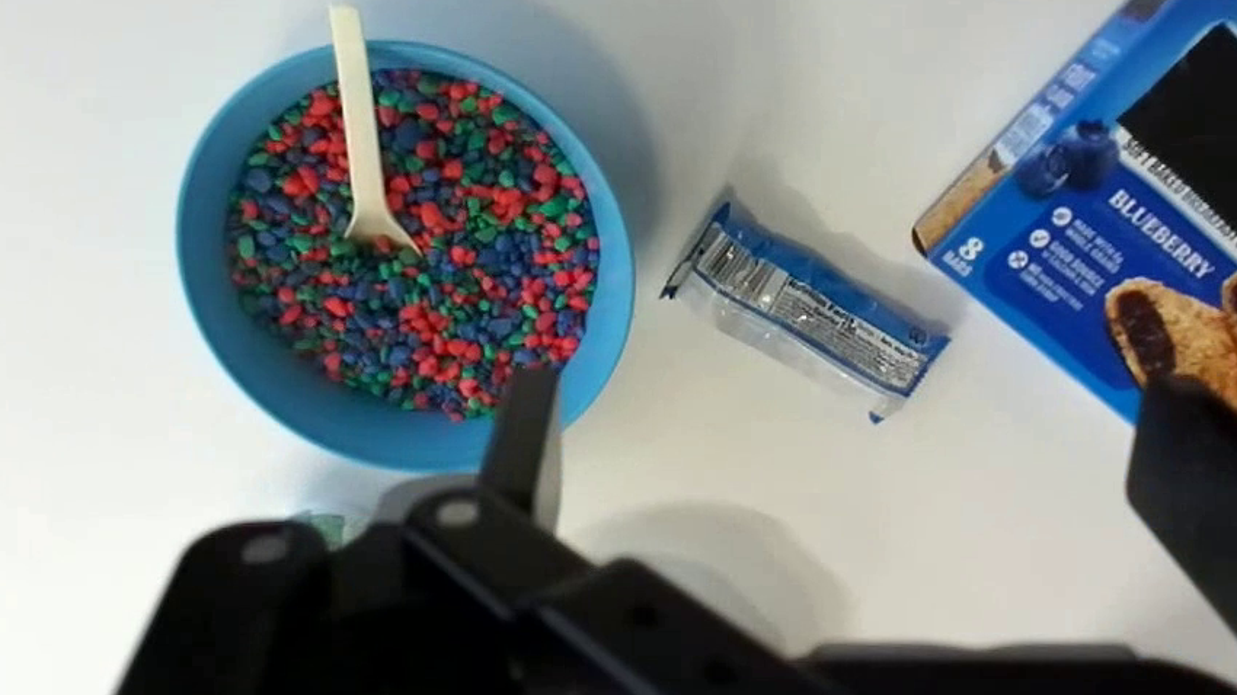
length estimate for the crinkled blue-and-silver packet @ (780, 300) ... 11.5 cm.
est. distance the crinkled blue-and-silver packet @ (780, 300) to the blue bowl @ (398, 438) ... 17.0 cm.
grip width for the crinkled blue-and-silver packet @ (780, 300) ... 4.5 cm.
